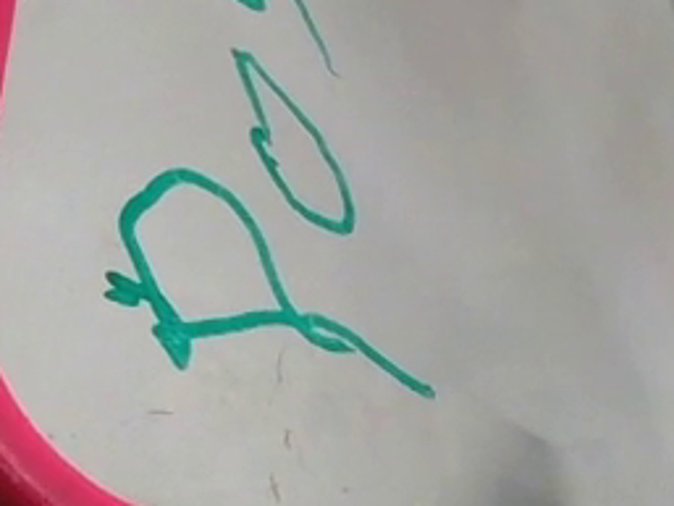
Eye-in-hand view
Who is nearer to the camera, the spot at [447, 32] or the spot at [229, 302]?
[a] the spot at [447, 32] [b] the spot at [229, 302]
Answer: [b]
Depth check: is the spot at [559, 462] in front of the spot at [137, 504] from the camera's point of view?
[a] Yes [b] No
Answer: [b]
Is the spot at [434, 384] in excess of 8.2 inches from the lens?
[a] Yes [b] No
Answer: [b]
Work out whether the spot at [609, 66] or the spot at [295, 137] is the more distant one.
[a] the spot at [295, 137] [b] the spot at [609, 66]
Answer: [b]
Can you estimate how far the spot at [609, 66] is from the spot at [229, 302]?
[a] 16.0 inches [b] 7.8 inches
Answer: [b]
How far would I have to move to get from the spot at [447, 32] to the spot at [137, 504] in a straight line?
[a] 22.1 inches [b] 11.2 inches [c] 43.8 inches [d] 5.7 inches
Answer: [d]
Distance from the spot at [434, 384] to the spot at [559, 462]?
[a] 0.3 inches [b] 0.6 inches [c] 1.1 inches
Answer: [c]
